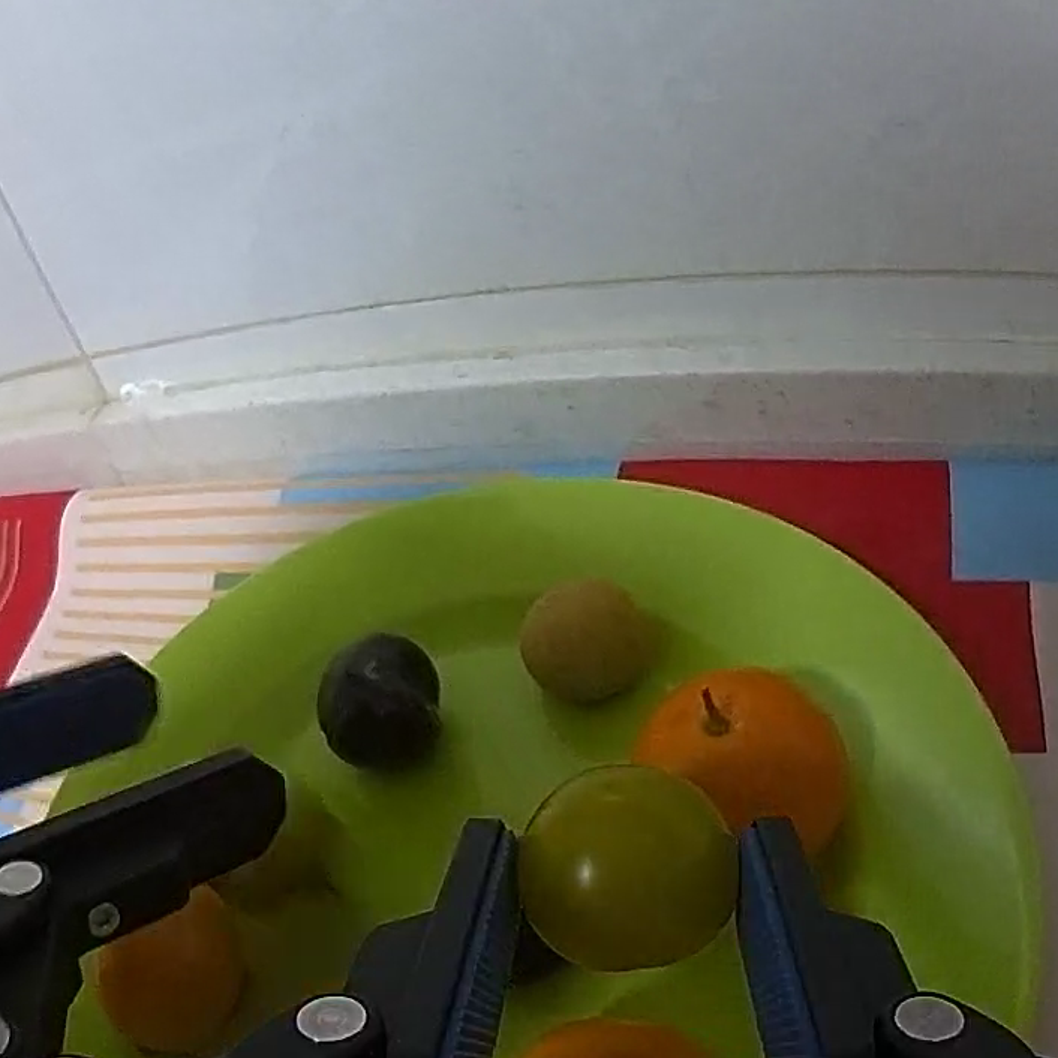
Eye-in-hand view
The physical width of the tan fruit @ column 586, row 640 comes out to 1.1 in.
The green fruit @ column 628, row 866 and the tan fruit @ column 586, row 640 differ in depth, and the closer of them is the green fruit.
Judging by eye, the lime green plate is 7.0 in from the camera.
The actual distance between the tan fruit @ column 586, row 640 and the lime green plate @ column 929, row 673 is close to 2.8 in.
